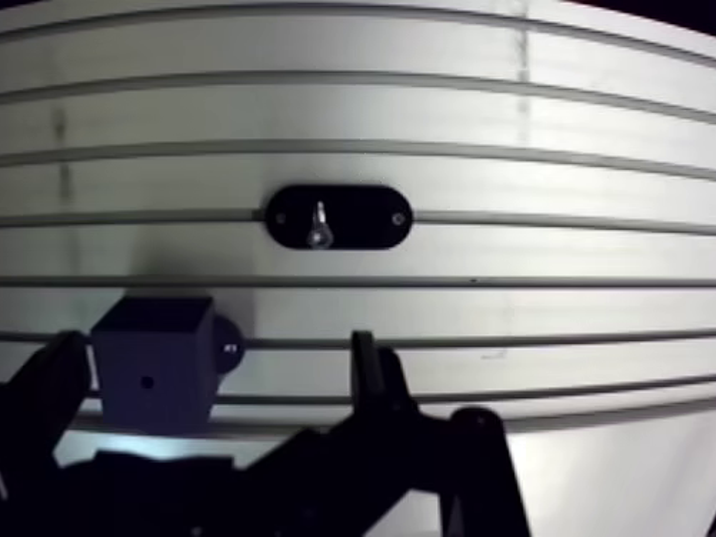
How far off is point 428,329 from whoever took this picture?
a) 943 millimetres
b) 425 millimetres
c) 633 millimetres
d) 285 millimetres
b) 425 millimetres
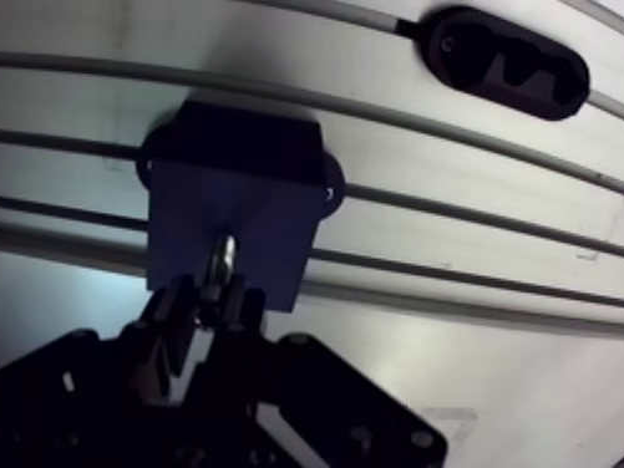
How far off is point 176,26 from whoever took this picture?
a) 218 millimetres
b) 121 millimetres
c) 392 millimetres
a) 218 millimetres
